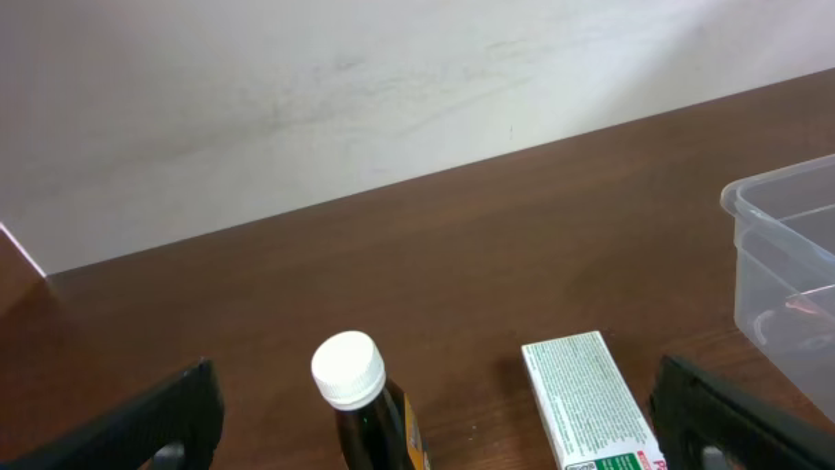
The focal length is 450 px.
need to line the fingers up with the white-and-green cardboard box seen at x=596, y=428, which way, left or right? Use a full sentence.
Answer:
Relative to the end effector, the white-and-green cardboard box falls on the right.
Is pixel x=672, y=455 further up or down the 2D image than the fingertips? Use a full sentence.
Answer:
In the 2D image, pixel x=672, y=455 appears further down.
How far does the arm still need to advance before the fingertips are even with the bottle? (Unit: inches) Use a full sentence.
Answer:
The remaining forward travel before the fingers are even with the bottle is 2.2 inches.
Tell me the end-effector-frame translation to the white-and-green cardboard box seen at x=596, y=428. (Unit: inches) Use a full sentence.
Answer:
It's 3.2 inches right, 5.0 inches down and 3.6 inches forward in the gripper's frame.
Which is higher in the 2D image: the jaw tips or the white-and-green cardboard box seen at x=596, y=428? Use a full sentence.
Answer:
The jaw tips are higher in the 2D image.
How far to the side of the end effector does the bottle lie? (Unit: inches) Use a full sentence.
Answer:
Lining my fingers up with the bottle takes a sideways move of 1.0 inches left.
